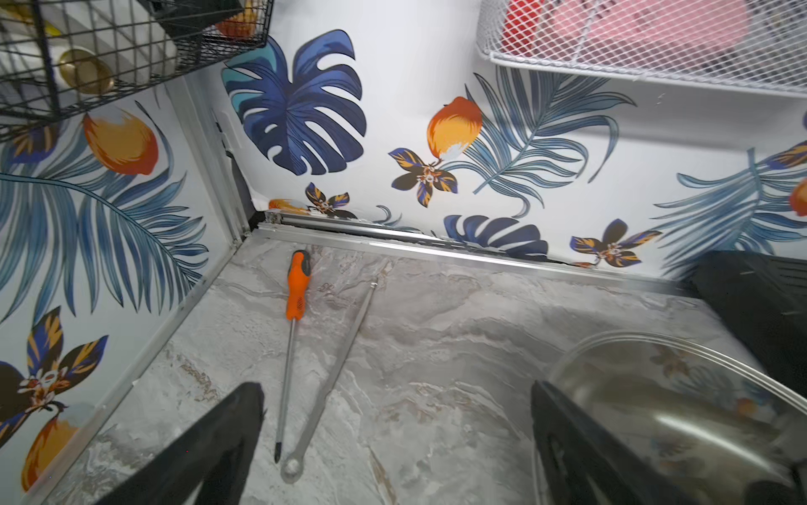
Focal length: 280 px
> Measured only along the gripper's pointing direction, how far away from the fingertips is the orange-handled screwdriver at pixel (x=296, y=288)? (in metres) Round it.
0.26 metres
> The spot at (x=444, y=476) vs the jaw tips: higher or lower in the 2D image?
lower
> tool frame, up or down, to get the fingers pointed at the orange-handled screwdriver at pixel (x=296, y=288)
down
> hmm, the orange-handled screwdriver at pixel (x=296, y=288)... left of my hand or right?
left
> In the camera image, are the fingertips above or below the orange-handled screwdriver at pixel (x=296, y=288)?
below
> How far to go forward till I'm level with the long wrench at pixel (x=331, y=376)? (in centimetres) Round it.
16 centimetres
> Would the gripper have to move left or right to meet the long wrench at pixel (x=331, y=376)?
left
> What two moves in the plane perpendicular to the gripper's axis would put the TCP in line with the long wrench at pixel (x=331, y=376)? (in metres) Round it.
left: 0.08 metres, then down: 0.20 metres
